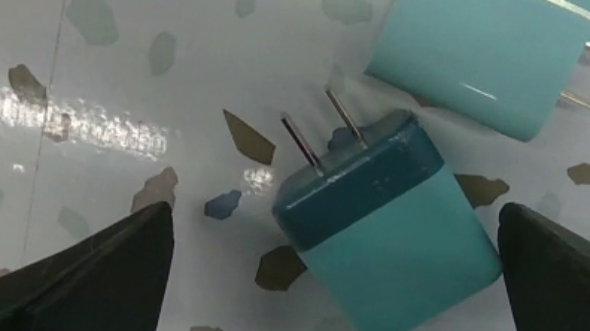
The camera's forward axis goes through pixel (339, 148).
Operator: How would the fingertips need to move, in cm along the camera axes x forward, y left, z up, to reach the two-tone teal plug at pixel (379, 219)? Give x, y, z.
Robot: (-1.4, -1.1, 0.1)
